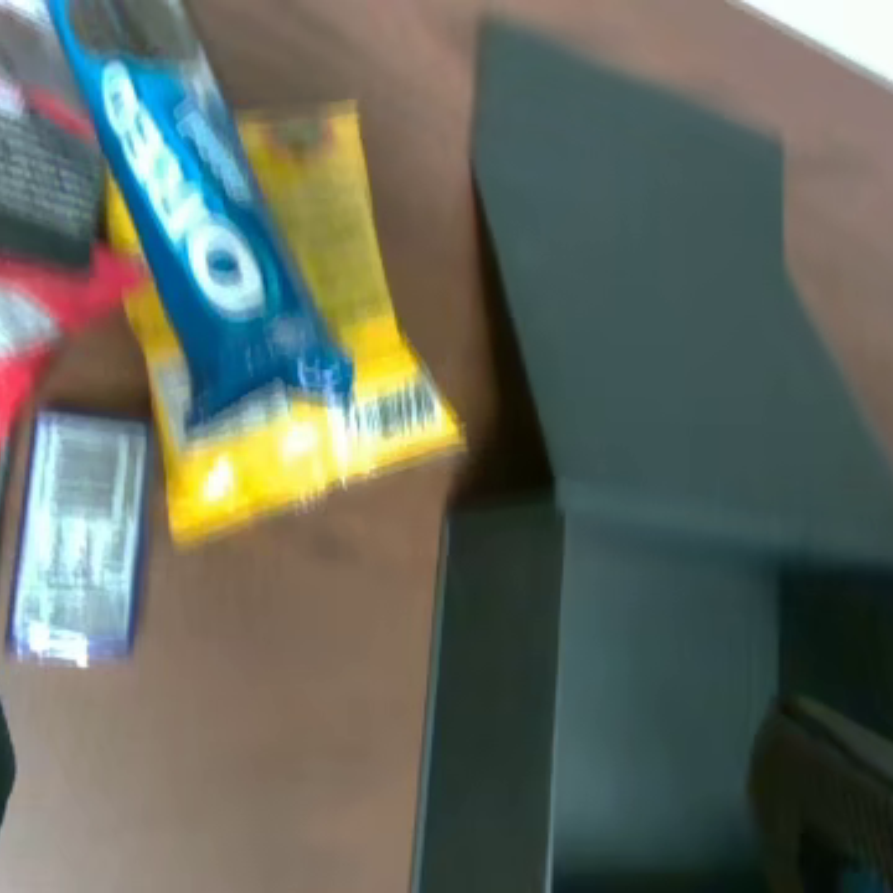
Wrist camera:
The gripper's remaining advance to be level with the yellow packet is 7.2 inches.
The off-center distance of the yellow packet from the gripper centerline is 1.2 inches left.
